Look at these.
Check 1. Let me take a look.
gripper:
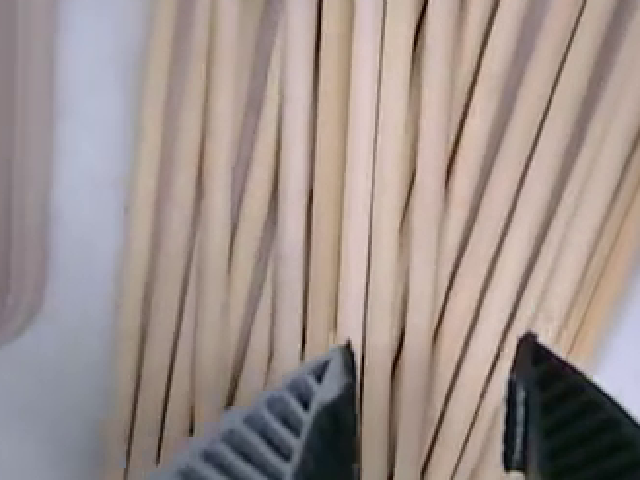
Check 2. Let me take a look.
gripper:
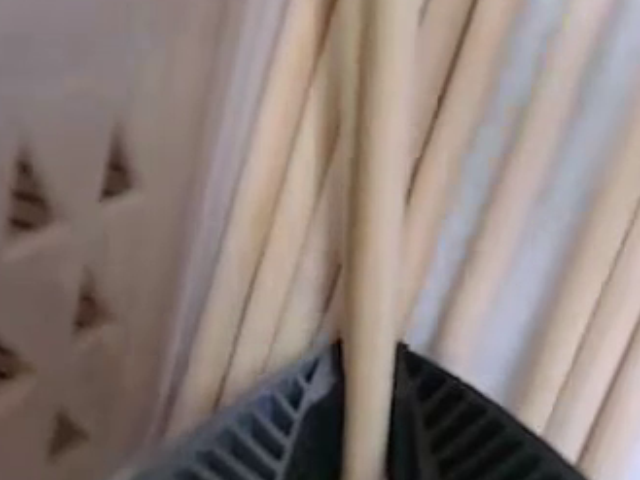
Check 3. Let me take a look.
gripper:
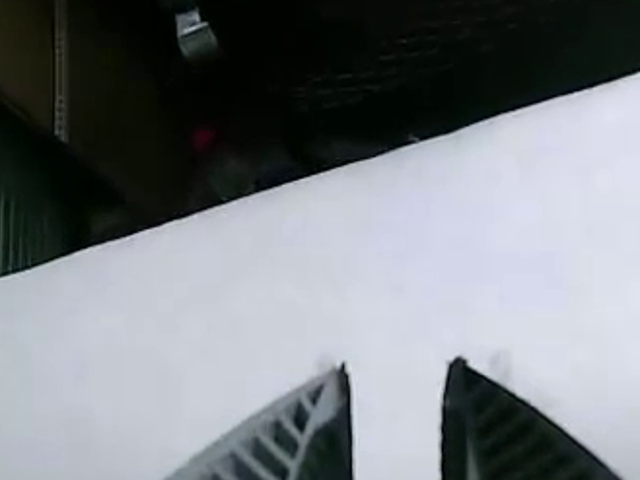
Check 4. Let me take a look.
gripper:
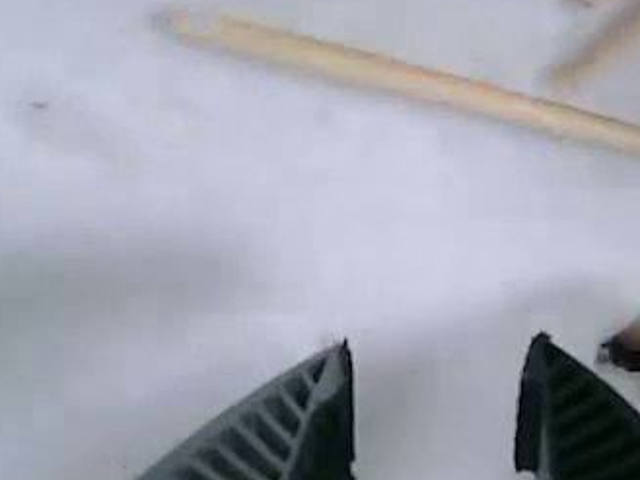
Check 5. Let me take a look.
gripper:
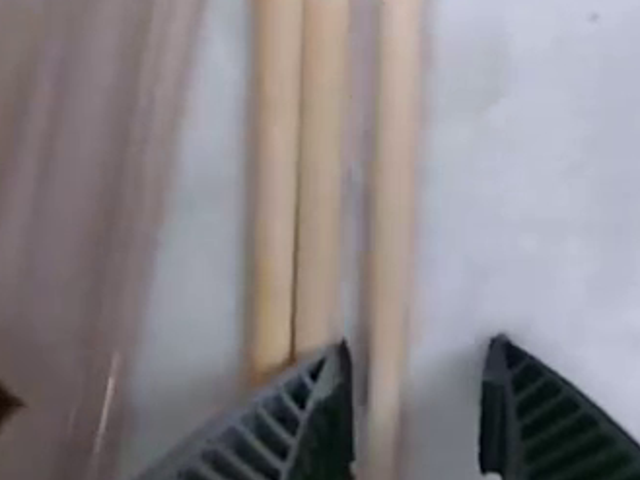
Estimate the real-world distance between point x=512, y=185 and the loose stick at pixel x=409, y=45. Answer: 2.3 cm.
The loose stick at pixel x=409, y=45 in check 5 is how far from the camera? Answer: 11.1 cm.
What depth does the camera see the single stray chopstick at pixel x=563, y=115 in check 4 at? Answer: 15.9 cm.
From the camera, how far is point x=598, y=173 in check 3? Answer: 36.1 cm.
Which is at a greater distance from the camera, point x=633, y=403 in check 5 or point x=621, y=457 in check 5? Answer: Point x=633, y=403 in check 5.
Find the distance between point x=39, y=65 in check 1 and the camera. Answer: 16.9 cm.
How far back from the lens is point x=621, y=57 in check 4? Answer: 15.7 cm.
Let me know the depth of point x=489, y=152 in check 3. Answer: 37.7 cm.
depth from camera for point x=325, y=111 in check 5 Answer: 11.8 cm.
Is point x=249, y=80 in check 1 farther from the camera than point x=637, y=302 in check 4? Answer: No.
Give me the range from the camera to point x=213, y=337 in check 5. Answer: 13.9 cm.
